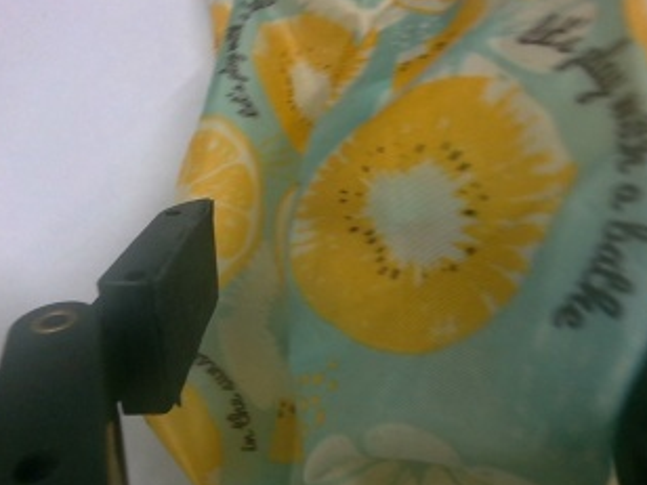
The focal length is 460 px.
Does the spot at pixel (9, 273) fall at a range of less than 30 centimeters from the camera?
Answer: Yes.
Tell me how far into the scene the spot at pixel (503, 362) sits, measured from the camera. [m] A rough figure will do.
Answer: 0.07 meters.
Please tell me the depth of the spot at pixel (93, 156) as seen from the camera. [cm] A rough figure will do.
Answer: 17 centimeters.
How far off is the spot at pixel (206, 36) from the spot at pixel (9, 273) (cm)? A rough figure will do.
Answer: 13 centimeters.
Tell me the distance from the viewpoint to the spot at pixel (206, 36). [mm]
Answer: 208 millimeters.
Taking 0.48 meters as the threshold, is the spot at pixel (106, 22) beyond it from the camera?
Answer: No.
